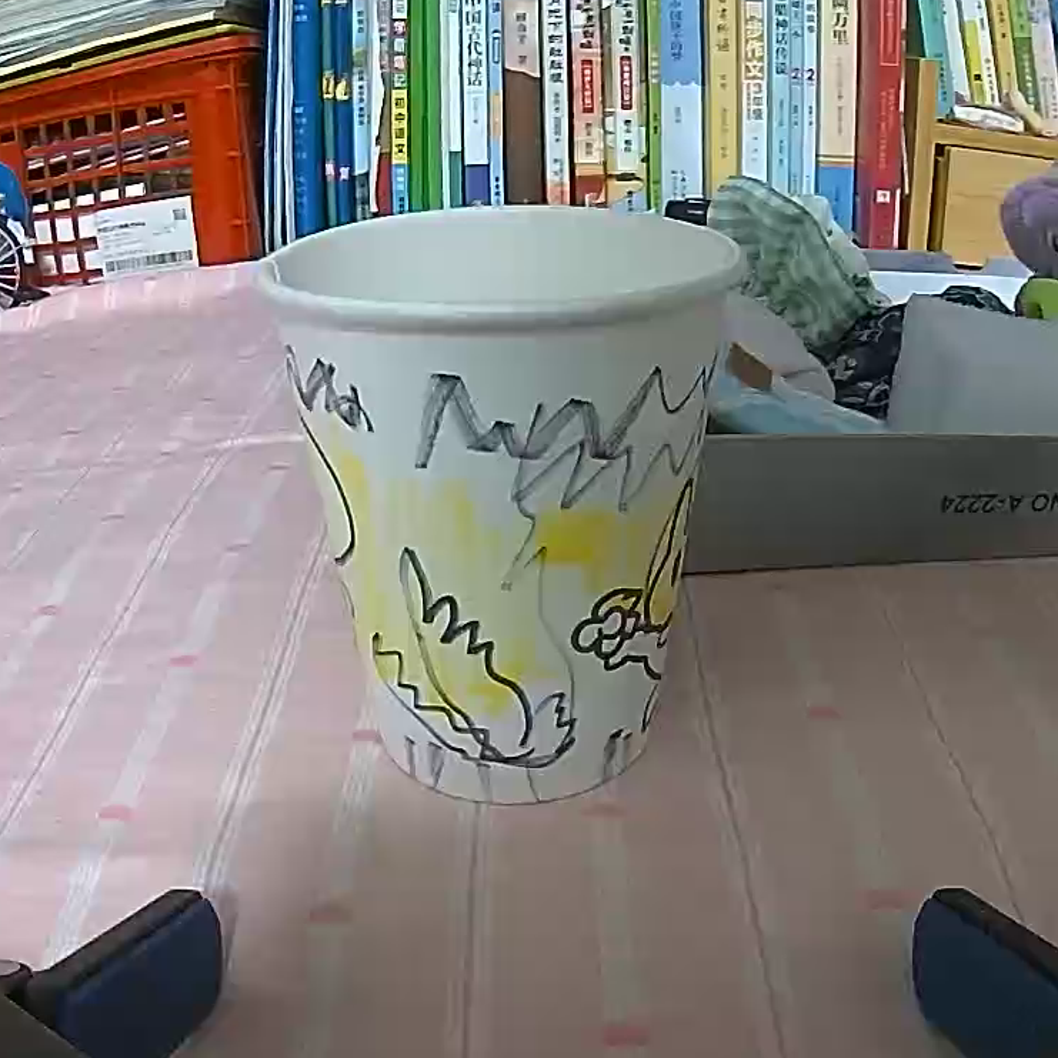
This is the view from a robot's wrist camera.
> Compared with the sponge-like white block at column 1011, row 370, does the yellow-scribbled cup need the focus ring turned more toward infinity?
no
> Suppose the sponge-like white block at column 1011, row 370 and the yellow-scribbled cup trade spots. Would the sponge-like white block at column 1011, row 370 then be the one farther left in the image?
yes
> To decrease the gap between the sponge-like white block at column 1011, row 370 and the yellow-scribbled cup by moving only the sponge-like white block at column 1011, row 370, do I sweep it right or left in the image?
left
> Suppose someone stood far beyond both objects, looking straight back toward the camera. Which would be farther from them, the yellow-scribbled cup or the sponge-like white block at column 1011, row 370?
the yellow-scribbled cup
